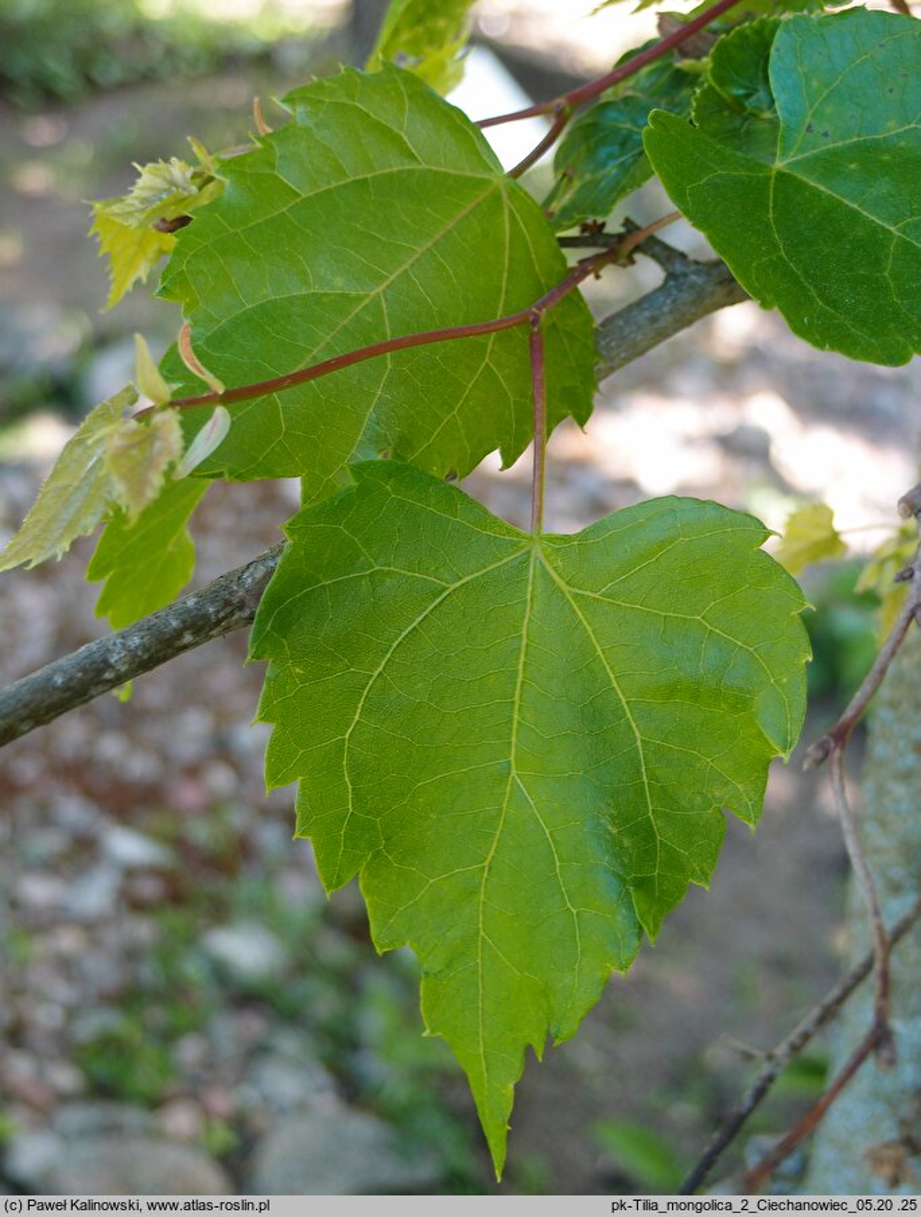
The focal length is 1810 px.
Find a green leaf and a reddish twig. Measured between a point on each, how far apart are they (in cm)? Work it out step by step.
Green leaf: at (521, 737), depth ≈ 20.6 cm
Reddish twig: at (434, 337), depth ≈ 20.6 cm
Gap across the image ≈ 4.7 cm
Depth gap = 20.6 - 20.6 = 0.0 cm
Total distance = √(gap across the image² + depth gap²) = √(4.7² + 0.0²) = 4.7 cm
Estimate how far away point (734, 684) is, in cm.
20.1
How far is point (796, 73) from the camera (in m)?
0.207
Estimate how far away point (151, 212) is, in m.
0.216
